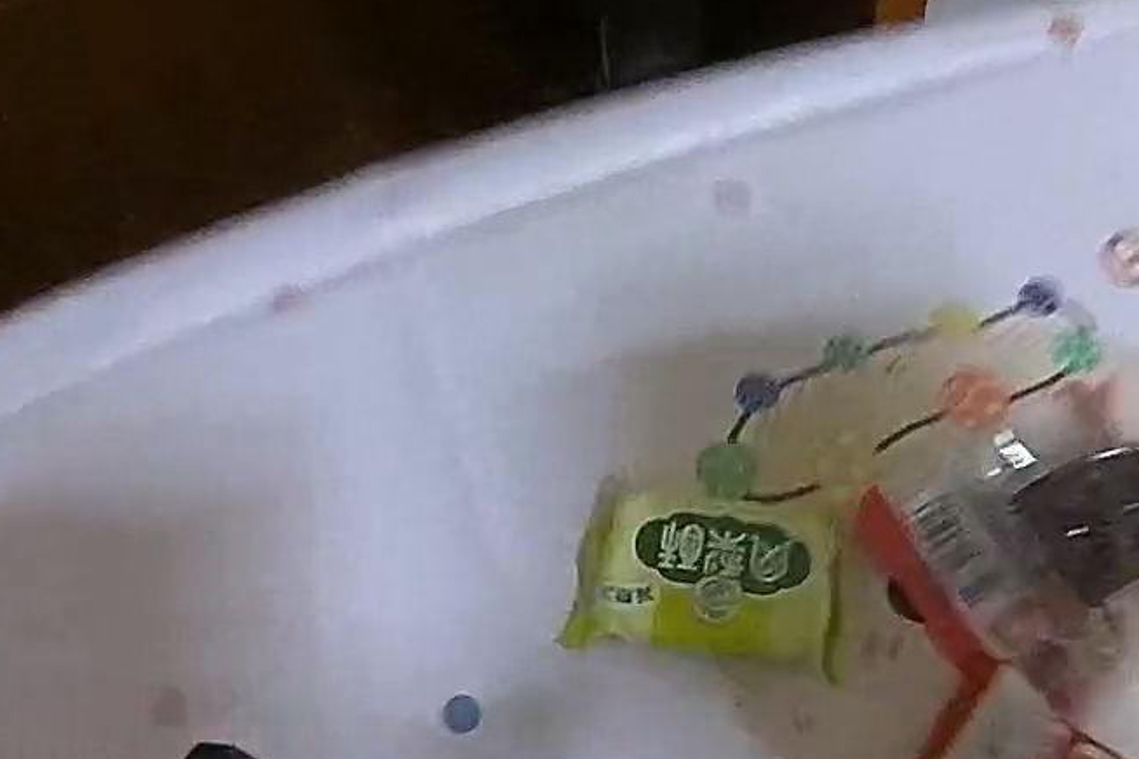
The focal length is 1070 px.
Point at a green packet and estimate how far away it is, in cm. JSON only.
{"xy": [671, 570], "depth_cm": 27.5}
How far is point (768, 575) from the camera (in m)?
0.274
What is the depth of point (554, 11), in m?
1.017
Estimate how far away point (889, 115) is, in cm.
35.5
